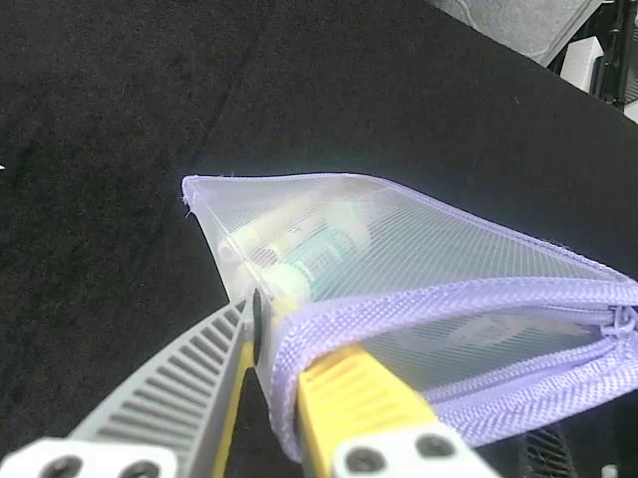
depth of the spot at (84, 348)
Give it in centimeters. 24.7 centimeters
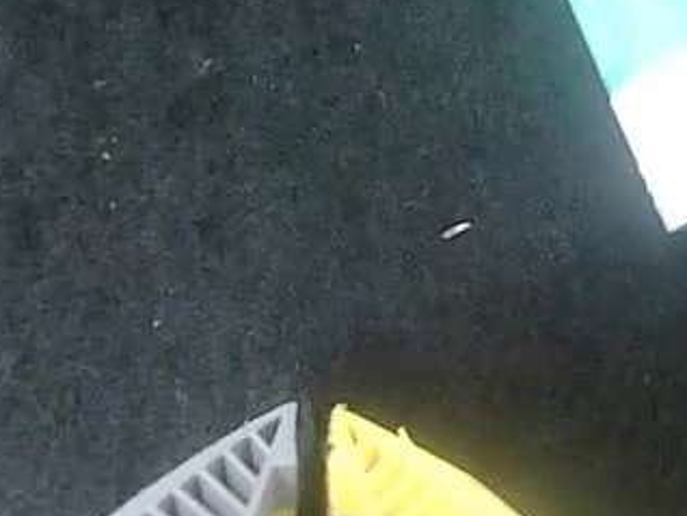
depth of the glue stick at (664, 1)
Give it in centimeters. 13.0 centimeters
